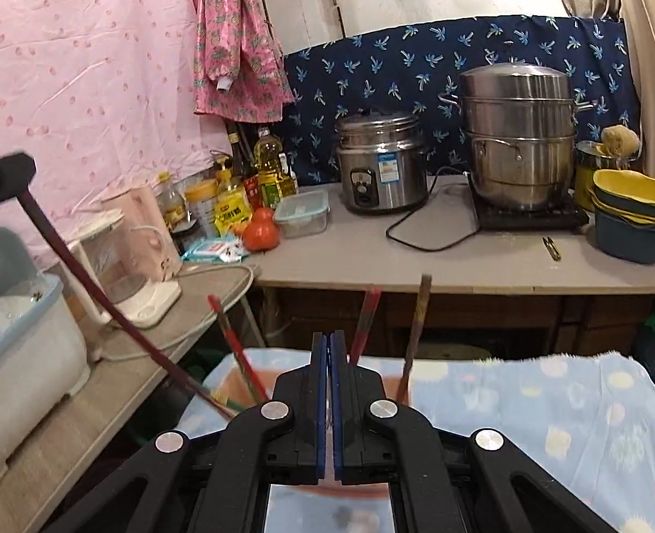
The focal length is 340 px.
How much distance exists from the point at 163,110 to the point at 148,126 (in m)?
0.093

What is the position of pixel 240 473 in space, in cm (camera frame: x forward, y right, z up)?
(5.6, -1.7, -4.0)

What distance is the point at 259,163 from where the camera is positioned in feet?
3.184

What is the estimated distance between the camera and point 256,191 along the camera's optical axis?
3.308 feet

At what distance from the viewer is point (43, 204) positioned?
22.00 inches

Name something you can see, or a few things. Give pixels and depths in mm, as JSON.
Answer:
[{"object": "rice cooker", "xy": [378, 163], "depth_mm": 812}, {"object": "steel steamer", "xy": [517, 133], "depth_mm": 573}, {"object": "kettle", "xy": [130, 275], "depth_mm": 681}, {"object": "grey counter", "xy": [464, 269], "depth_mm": 608}, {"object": "holder", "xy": [234, 387], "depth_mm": 333}]

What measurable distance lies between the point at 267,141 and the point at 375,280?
57.3 centimetres

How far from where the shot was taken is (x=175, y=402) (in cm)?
64.1

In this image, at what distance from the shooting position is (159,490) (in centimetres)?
4.8

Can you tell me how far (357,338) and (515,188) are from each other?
57.7 cm

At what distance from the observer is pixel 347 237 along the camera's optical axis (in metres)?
0.830

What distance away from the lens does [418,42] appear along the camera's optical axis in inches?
32.79

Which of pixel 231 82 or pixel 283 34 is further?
pixel 283 34

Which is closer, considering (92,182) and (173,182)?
(92,182)

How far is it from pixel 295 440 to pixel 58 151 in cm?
85.9

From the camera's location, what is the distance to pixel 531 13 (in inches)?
28.27

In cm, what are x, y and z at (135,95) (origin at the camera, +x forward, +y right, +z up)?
(77.5, -56.0, 49.5)

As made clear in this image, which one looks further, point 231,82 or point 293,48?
point 293,48
